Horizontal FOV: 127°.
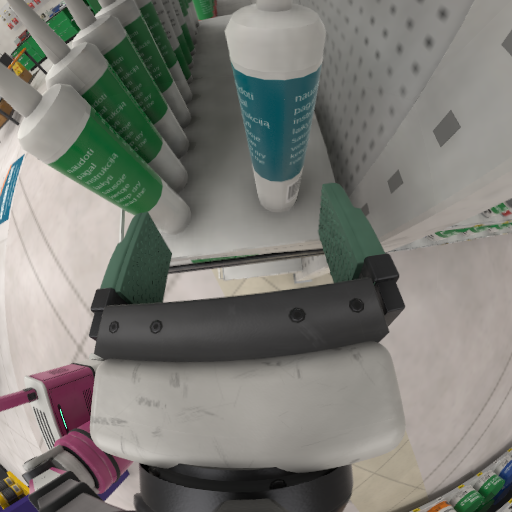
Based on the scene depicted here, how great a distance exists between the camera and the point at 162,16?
7.11 inches

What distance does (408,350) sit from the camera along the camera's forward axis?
3.385 feet

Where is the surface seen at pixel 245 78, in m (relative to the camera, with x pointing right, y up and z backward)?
(-0.005, 0.087, -0.090)

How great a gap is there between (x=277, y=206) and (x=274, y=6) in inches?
8.19

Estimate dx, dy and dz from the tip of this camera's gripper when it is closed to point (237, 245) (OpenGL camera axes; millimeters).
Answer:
(-11, -7, -146)

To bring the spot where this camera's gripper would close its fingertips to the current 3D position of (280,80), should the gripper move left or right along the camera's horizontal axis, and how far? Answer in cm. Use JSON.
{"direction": "right", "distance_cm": 2.2}

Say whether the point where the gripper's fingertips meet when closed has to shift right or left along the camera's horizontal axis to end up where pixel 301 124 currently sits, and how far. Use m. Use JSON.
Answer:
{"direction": "right", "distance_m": 0.039}

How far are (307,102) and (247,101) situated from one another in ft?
0.110

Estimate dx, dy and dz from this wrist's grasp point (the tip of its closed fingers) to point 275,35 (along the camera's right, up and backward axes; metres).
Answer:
(0.019, 0.069, 0.067)

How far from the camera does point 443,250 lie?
1.094m

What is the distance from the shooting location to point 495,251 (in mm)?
1042

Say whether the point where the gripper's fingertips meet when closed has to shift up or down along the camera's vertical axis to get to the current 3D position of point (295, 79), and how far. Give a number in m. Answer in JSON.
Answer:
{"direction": "up", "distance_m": 0.064}

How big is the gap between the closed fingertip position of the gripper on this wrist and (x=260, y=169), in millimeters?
77

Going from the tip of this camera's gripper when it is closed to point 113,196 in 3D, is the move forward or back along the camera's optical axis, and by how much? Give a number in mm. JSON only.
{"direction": "forward", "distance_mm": 26}

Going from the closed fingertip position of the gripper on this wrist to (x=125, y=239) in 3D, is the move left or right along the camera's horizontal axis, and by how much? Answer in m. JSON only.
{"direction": "left", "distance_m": 0.055}

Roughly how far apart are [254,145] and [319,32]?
9.5cm

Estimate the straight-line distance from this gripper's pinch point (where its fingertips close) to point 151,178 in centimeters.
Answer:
10.9

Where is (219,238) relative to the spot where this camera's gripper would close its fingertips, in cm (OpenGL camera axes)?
(-3.4, 0.2, -15.0)

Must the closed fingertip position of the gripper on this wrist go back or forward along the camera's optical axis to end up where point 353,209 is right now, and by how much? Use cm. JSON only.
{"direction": "back", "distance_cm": 3.3}

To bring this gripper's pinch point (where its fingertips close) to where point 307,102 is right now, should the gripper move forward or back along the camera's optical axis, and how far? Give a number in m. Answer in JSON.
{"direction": "back", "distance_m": 0.023}
